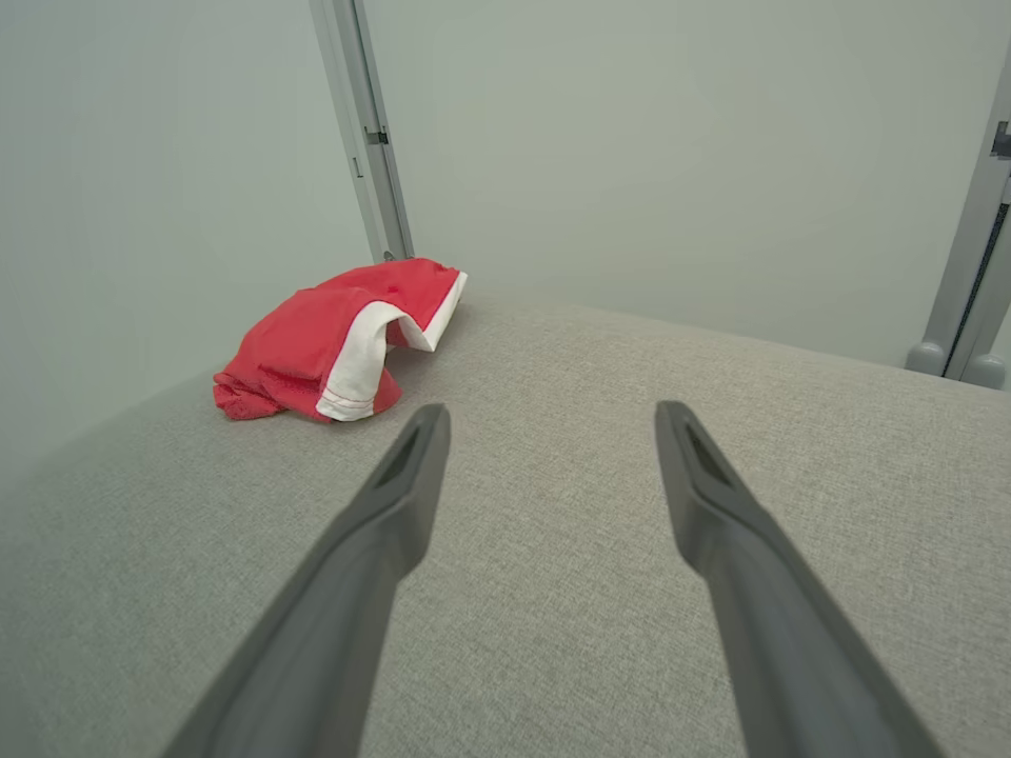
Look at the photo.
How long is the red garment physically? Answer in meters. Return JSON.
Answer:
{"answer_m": 0.203}
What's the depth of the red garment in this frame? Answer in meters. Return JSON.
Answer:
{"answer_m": 0.376}
